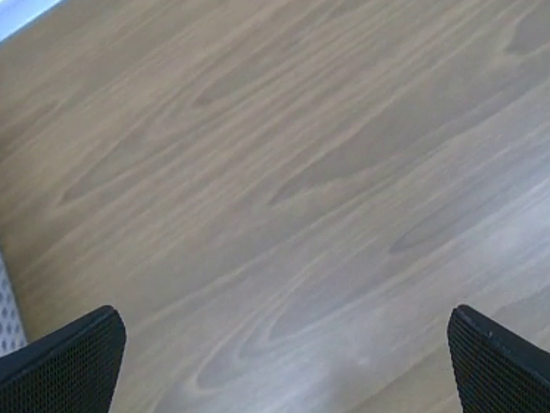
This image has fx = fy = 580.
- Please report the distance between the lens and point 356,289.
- 37.0 centimeters.
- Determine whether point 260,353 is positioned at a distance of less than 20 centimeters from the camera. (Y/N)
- N.
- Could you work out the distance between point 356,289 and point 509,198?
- 11.4 centimeters.
